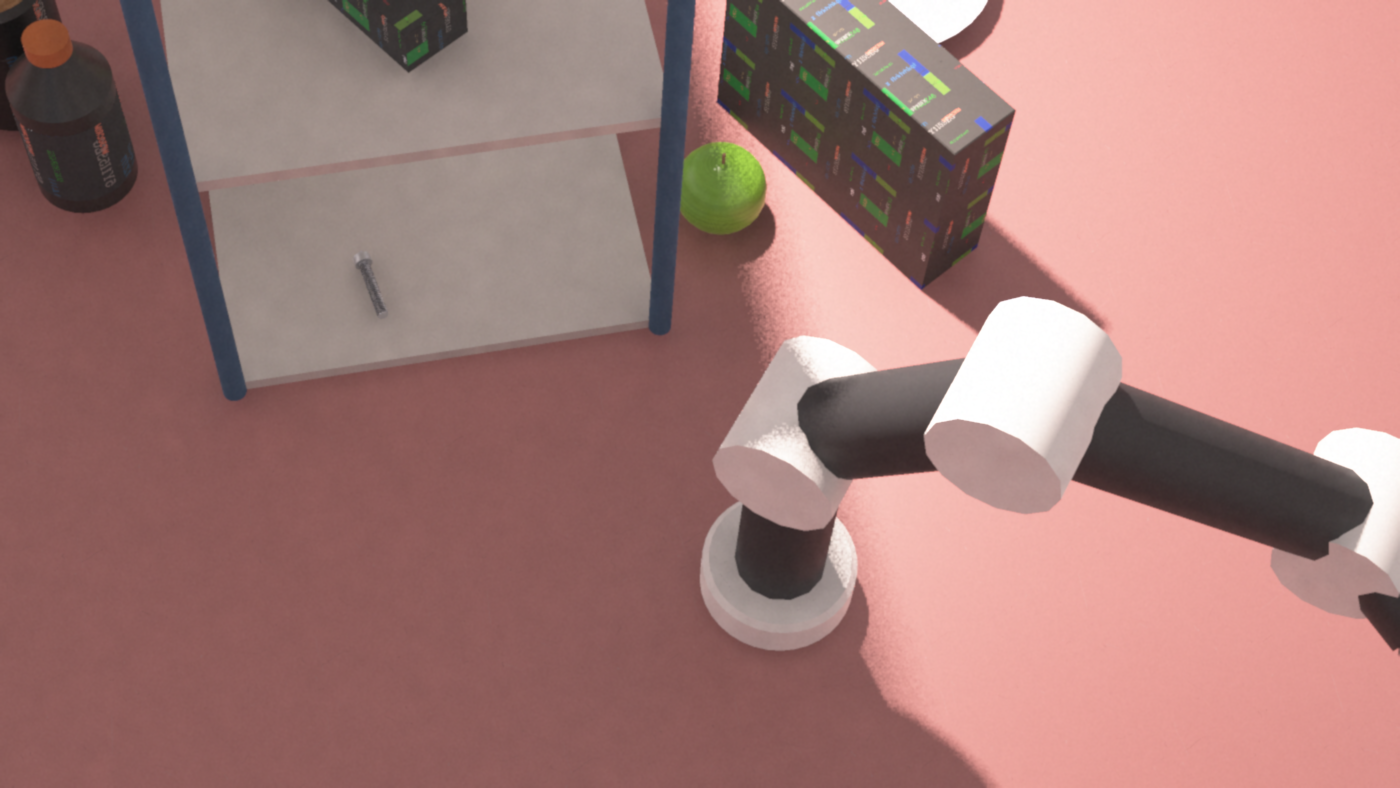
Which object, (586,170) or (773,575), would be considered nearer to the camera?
(773,575)

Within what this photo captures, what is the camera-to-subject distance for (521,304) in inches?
60.08

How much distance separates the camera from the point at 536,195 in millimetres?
1572

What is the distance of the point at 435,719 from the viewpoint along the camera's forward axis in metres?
1.38

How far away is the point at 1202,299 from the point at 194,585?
71.7 centimetres

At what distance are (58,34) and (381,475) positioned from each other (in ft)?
1.16

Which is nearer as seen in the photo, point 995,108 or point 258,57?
point 258,57

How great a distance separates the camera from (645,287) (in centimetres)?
153.8

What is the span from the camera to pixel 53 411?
147.6 cm

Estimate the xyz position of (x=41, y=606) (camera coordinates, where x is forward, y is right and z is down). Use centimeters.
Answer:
(140.6, -41.5, 13.4)

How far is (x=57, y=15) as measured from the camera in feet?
5.05

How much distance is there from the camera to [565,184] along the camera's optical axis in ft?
5.18

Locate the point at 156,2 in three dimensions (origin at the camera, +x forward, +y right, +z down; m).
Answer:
(1.654, -0.403, -0.291)

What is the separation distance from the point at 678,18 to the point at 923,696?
18.06 inches

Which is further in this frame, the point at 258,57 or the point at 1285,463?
the point at 258,57

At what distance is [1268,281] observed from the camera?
1579mm

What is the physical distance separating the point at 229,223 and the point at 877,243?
0.45m
